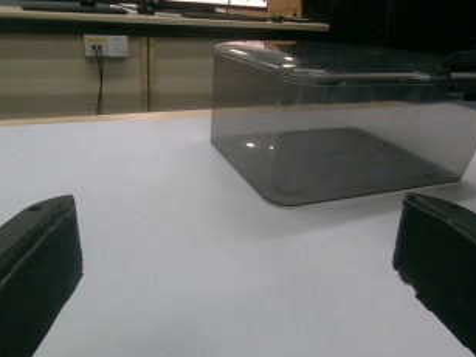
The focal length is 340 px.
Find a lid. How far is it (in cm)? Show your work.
Location: (323, 64)
Edges: (223, 56), (447, 72)
Span in pixels = sqrt((447 - 223)**2 + (72 - 56)**2) = 225 px
Actual span ~ 18.0 cm
Distance = focal length * actual span / span in pixels = 340 * 18.0 / 225 = 27.2 cm
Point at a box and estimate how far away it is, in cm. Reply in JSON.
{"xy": [338, 124], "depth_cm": 24.7}
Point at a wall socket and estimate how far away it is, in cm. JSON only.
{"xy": [112, 42], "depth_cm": 133.5}
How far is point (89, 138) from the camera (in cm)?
37.3
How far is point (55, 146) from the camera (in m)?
0.349
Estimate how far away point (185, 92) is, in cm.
160.5
